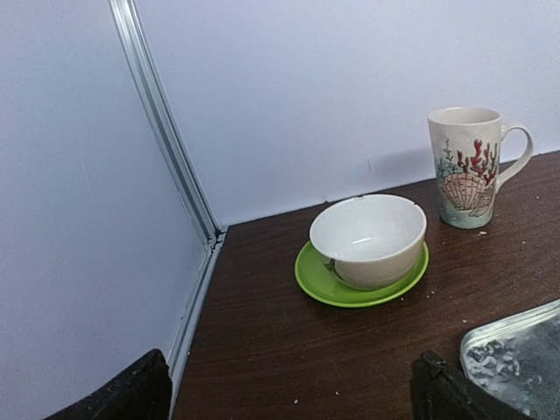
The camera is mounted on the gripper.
If a conveyor moved the shell-pattern mug sideways until it reached the gripper, would it carry the shell-pattern mug left or right in the camera image? Answer in JSON. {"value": "left"}
If you guide a person sharing the camera's view toward the white bowl seen at [368, 236] by clock directions, with 12 straight ahead, is it closer to 3 o'clock or 9 o'clock? Answer in JSON. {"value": "3 o'clock"}
Should someone behind the camera, looking the same way, grab the shell-pattern mug with their left or right hand to avoid reaching across their body? Answer in JSON. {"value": "right"}
